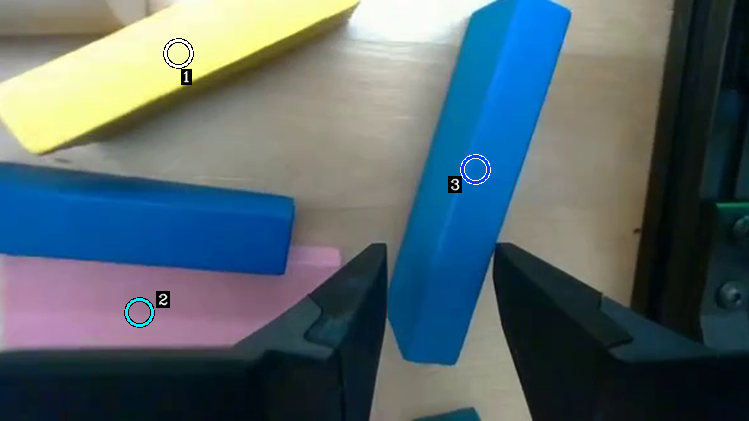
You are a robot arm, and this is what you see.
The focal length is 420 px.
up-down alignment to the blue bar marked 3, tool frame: 1.0 inches up
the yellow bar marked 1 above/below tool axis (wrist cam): 2.0 inches up
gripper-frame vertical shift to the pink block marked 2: 0.3 inches down
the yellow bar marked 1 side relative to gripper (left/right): left
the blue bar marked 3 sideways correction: 0.2 inches right
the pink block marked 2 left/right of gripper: left
